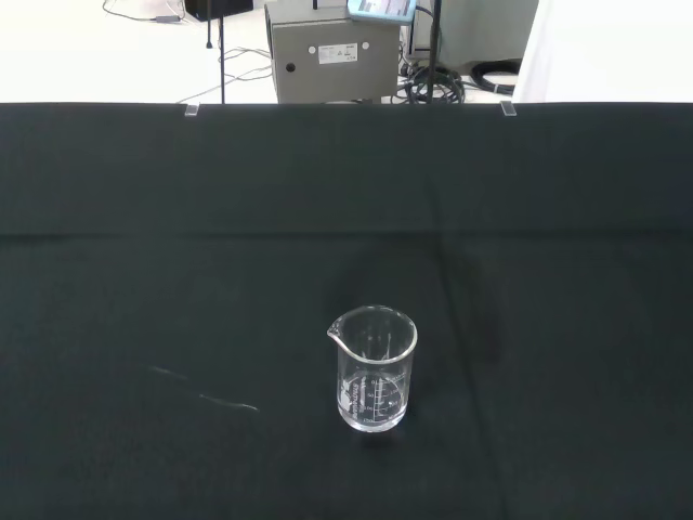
> Work out how far the point at (36, 324) is from the camera's viewpoint. Use centimeters. Number only.
68.7
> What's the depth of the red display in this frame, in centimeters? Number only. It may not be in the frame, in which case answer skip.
skip
